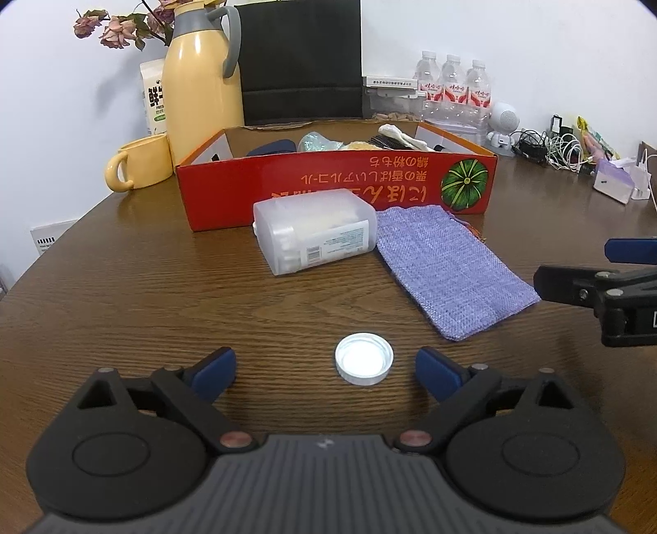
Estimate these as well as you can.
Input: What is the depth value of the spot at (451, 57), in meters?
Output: Approx. 0.529 meters
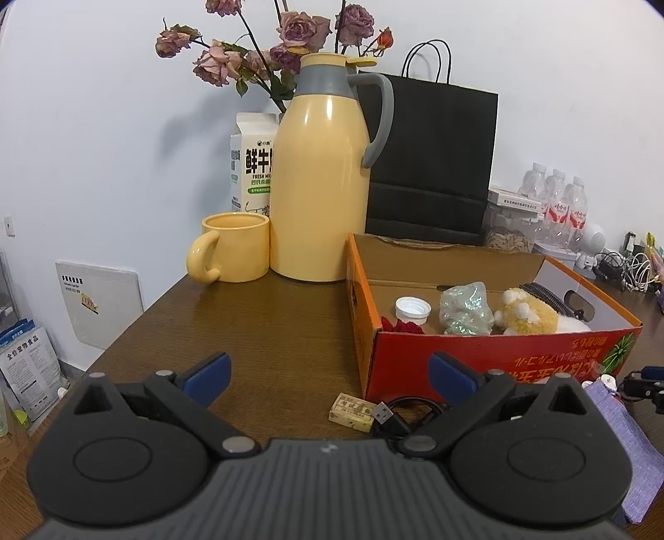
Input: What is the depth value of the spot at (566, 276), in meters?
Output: Approx. 0.361 meters
